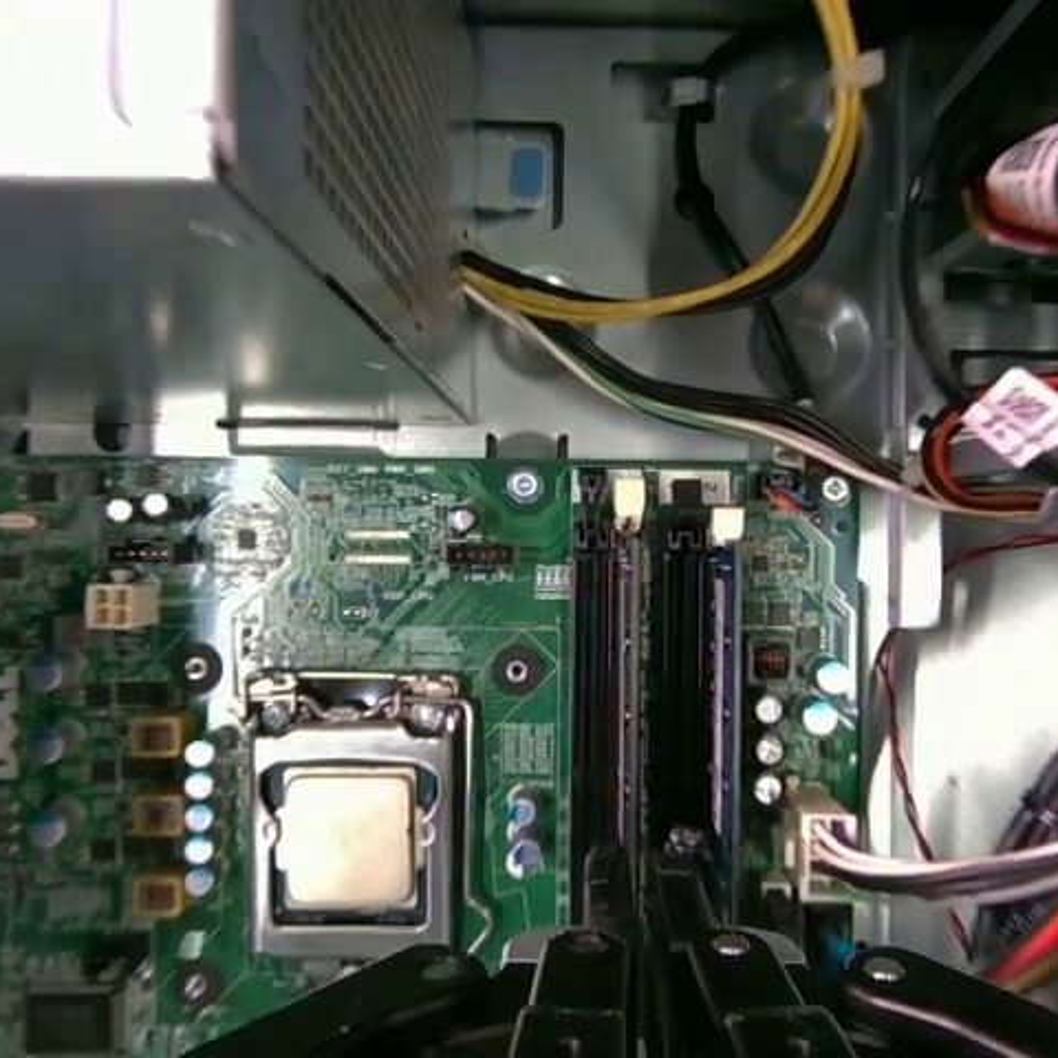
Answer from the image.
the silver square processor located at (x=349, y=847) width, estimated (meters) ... 0.03
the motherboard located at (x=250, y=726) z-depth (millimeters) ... 201
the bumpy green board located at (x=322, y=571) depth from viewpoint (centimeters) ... 21
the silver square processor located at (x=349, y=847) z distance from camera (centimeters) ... 20
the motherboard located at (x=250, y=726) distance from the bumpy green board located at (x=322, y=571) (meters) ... 0.04
